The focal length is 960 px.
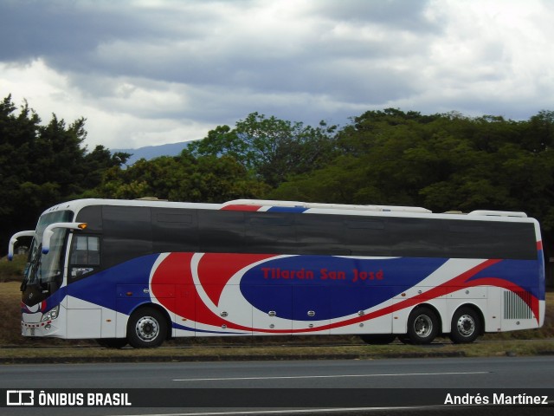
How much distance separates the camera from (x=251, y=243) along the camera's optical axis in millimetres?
24375

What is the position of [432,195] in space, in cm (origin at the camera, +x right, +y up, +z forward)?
(739, 60, 4591)

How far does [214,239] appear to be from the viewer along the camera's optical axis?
78.5ft

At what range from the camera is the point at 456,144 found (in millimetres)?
48969

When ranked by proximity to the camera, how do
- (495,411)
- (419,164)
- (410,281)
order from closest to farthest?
(495,411) < (410,281) < (419,164)

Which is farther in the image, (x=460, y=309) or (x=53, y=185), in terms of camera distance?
(x=53, y=185)

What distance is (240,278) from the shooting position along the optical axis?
2427 cm

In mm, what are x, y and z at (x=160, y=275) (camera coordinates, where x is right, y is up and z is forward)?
(-2800, -1613, 23203)

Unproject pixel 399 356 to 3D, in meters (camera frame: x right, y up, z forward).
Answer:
(2.64, -3.21, 20.83)

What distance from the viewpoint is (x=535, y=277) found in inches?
1108

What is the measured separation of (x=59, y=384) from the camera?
13.4 meters

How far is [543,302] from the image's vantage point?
28.1 metres

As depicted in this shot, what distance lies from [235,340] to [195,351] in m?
7.81

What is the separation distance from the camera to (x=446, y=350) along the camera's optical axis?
21.6 meters

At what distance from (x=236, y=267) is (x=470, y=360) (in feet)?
22.2

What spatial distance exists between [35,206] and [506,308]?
39.8 m

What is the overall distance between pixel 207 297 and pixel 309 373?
8.28m

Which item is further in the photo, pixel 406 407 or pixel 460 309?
pixel 460 309

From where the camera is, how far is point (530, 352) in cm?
2178

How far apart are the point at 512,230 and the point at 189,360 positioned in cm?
1233

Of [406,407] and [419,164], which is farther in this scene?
[419,164]

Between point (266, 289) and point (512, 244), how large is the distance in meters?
7.83

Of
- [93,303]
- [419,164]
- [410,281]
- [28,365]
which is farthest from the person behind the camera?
[419,164]
